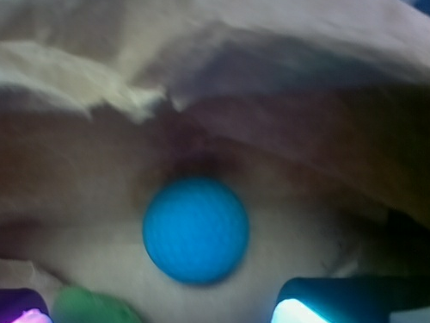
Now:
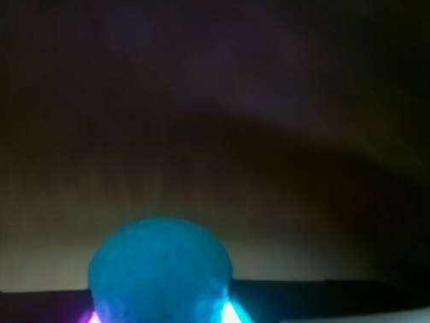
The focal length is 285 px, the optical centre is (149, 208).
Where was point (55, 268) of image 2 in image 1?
[119, 228]
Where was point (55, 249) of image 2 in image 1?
[118, 215]
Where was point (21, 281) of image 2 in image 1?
[97, 238]
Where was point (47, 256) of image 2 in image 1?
[113, 220]
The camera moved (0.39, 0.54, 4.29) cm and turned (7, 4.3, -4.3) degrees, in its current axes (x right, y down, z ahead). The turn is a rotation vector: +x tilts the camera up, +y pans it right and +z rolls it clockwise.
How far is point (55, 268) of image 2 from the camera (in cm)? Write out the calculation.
In image 1: (119, 228)
Lens distortion: small
With the camera's turn undone = (119, 228) rotated by (-7, -4.3, 4.3) degrees = (94, 261)
Disparity in x = 94 − 55 = 39 px
Pixels from centre = 94 − 149 = -55 px
Depth = (focal length × move right − pixels from centre × move ahead) / disparity = (285 × 0.39 − (-55) × 4.29) / 39 = (111.15 − (-235.95)) / 39 = 347.1 / 39 = 8.9 cm
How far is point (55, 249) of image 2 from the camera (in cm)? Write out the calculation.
In image 1: (118, 215)
Lens distortion: small
With the camera's turn undone = (118, 215) rotated by (-7, -4.3, 4.3) degrees = (94, 247)
Disparity in x = 94 − 55 = 39 px
Pixels from centre = 94 − 149 = -55 px
Depth = (focal length × move right − pixels from centre × move ahead) / disparity = (285 × 0.39 − (-55) × 4.29) / 39 = (111.15 − (-235.95)) / 39 = 347.1 / 39 = 8.9 cm
